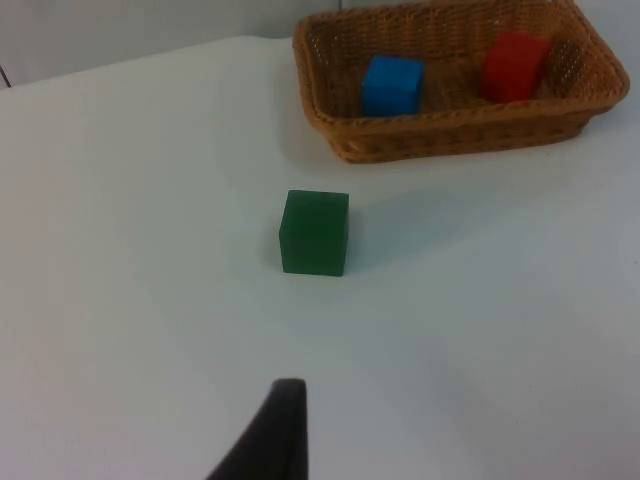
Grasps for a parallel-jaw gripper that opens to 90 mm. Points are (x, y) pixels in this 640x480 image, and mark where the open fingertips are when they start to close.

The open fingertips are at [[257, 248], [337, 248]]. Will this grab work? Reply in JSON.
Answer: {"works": false, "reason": "finger_hits_object"}

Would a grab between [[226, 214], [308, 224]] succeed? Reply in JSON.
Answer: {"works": false, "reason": "finger_hits_object"}

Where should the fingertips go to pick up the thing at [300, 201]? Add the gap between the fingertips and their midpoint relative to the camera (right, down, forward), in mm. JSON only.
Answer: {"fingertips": [[273, 235], [360, 241]], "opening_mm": 72, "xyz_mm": [-6, -10, 502]}

